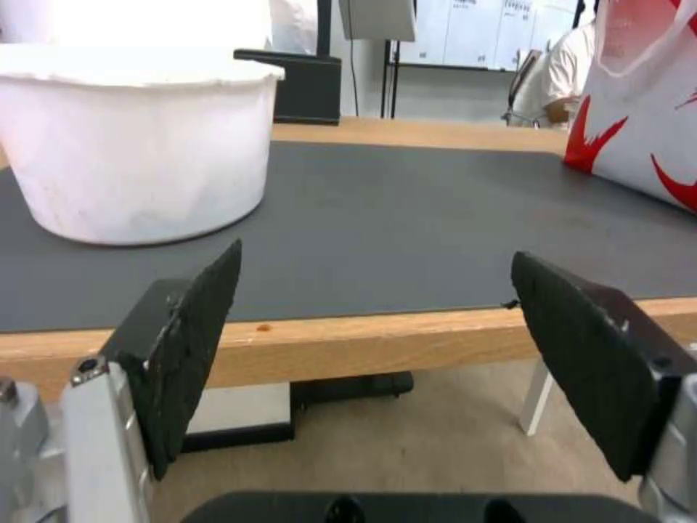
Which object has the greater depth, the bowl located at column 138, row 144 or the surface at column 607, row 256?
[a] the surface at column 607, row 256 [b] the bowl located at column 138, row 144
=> a
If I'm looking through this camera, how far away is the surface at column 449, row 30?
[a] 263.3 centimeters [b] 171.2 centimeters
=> a
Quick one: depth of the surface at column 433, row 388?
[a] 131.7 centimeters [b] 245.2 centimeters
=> a
